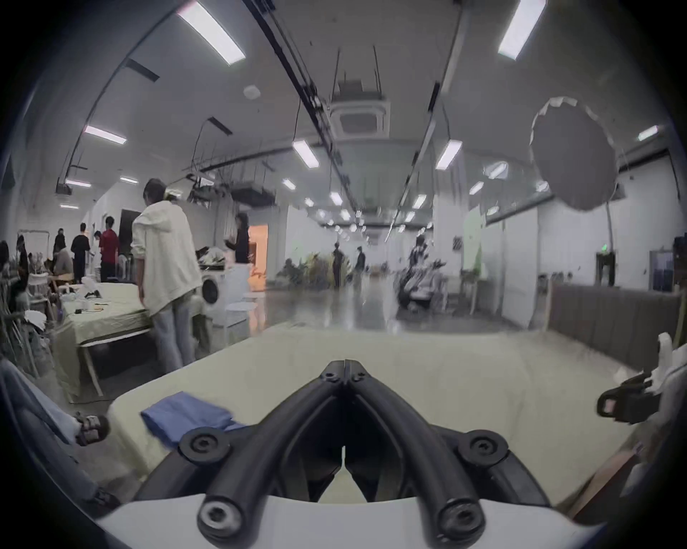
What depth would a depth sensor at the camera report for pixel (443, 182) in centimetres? 577 cm.
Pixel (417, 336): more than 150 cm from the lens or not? Nope.
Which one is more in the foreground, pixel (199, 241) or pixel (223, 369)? Pixel (223, 369).
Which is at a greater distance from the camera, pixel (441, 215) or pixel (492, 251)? Pixel (441, 215).
